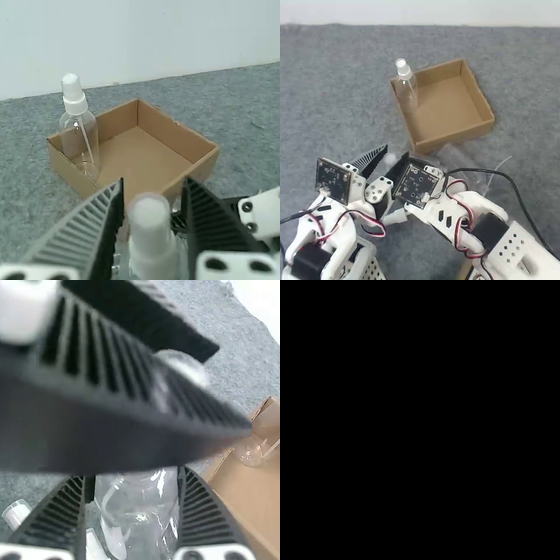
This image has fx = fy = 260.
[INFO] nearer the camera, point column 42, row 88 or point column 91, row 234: Point column 91, row 234
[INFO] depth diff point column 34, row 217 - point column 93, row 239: 295 mm
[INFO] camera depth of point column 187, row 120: 580 mm
